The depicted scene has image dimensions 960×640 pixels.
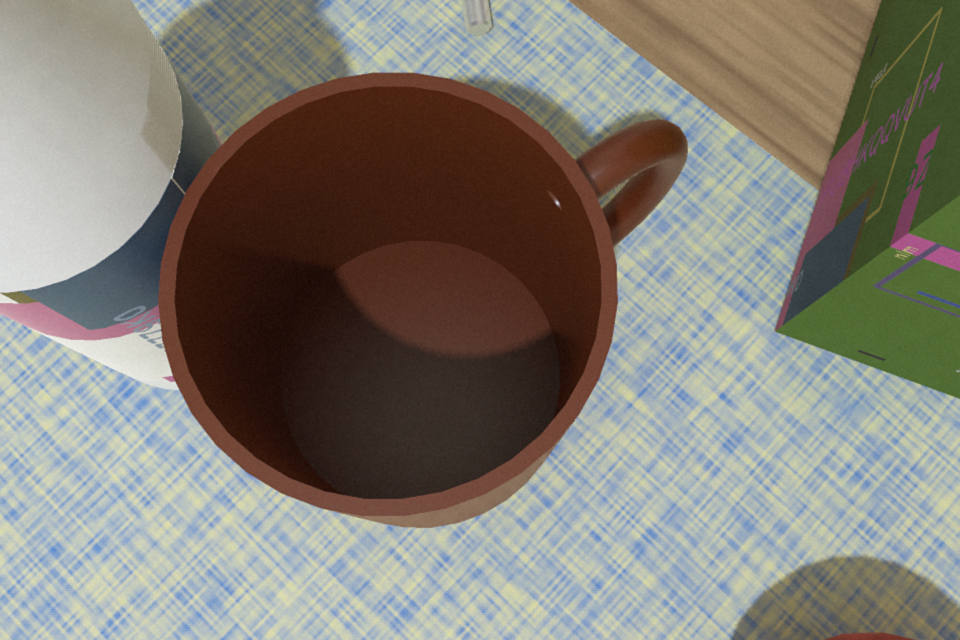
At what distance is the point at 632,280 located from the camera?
293mm

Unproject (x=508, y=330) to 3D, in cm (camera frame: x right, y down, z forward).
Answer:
(0.8, 0.3, 28.5)

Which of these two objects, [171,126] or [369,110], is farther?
[369,110]

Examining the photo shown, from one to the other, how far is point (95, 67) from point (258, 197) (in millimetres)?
61

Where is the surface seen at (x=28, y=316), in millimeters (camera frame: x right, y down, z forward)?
(-88, -1, 195)

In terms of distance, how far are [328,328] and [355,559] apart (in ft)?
0.214

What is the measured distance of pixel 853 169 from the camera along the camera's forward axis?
0.265 meters

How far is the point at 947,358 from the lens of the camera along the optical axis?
0.842ft

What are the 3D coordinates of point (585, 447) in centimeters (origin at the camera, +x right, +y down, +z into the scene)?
(3.0, 3.6, 28.2)

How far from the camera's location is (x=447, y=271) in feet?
0.949

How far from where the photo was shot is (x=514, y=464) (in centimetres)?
17.8

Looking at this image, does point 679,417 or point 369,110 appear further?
point 679,417

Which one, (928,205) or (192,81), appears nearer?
(928,205)

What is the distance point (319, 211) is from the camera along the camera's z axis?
245 mm

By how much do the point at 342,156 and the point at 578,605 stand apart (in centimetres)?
13.8

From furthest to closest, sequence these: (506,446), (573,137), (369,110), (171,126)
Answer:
(573,137)
(506,446)
(369,110)
(171,126)

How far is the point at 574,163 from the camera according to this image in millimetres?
190

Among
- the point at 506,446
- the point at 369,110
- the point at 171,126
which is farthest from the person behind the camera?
the point at 506,446

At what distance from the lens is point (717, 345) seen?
289mm

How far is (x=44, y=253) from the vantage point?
0.164 m

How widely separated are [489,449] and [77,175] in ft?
0.492

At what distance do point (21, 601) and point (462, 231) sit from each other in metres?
0.158

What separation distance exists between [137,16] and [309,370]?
13.3 centimetres
